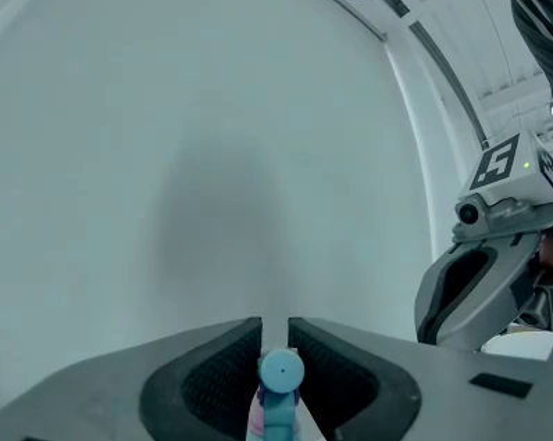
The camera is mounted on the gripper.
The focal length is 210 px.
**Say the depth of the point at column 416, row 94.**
929 mm.

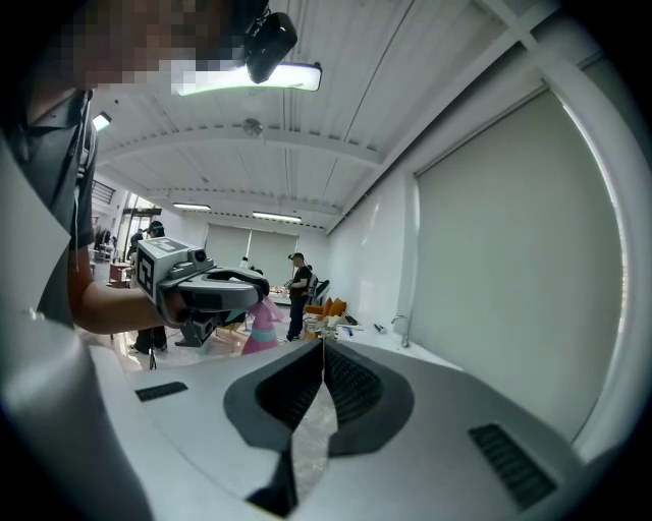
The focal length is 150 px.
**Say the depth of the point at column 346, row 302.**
2638 mm.

